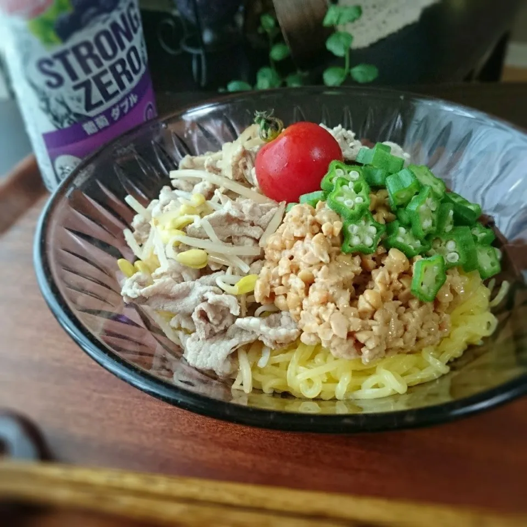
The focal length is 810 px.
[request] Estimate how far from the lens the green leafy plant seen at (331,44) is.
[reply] 461 mm
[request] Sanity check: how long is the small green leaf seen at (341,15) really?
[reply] 23 mm
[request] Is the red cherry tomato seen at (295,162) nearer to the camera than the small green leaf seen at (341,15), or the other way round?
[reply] The red cherry tomato
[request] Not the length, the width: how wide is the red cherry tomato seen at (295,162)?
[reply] 28 mm
